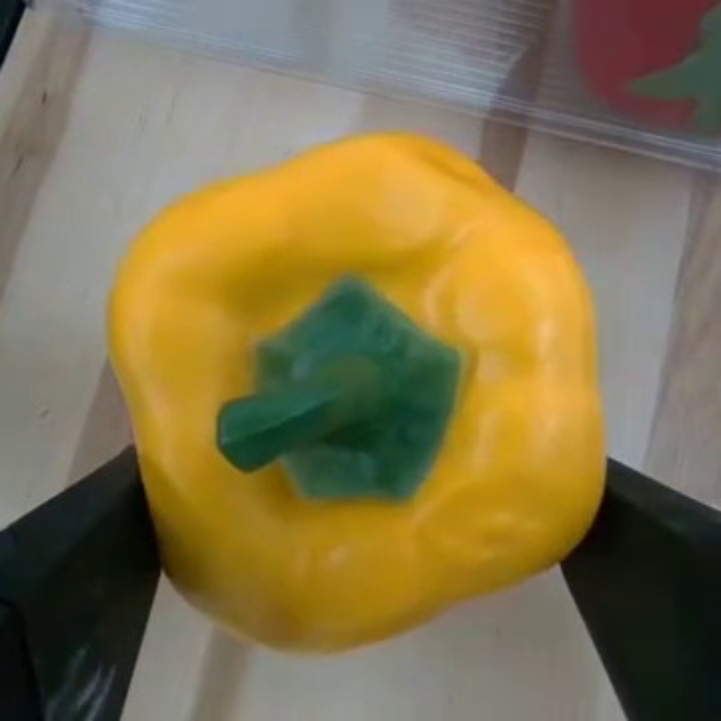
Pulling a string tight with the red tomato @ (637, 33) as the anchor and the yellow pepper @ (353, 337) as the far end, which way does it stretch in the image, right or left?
left
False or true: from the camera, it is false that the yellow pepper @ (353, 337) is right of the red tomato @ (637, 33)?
true
